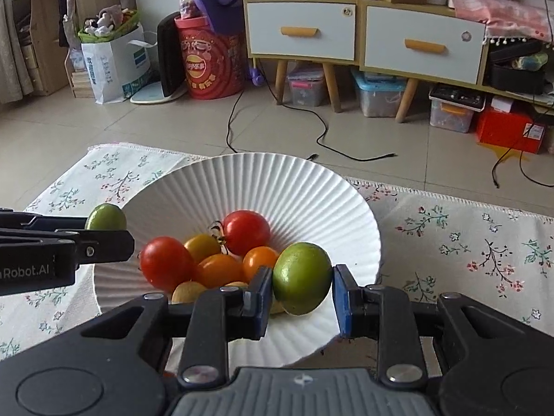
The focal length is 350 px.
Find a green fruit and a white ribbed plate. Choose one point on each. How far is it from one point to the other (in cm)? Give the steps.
Green fruit: at (303, 272), depth ≈ 12.8 cm
White ribbed plate: at (308, 203), depth ≈ 27.9 cm
Offset across the image ≈ 2.2 cm
Depth offset = 27.9 - 12.8 = 15.1 cm
Straight-line distance = √(offset across the image² + depth offset²) = √(2.2² + 15.1²) = 15.3 cm
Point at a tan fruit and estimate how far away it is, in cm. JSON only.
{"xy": [184, 293], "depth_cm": 19.7}
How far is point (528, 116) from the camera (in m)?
0.899
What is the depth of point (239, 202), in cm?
29.4
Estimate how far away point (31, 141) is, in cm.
119.0
